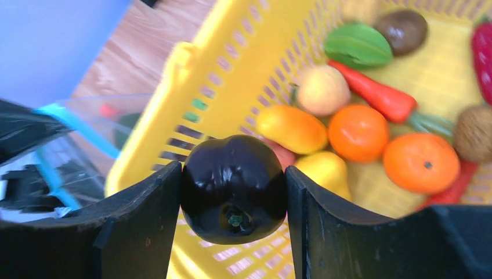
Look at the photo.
### Of the red chili located at <480, 40> and the dark wrinkled fruit located at <234, 186>, which lies nearer to the camera?
The dark wrinkled fruit is nearer the lens.

### Let's figure out how wide the orange located at <357, 127> is. [cm]
Somewhere near 7.5 centimeters.

### Can you estimate how wide the dark wrinkled fruit located at <234, 186> actually is in cm?
Around 5.5 centimeters, I'd say.

### Can you tell how far the carrot located at <448, 197> is from the camera in cm?
Looks like 28.9 centimeters.

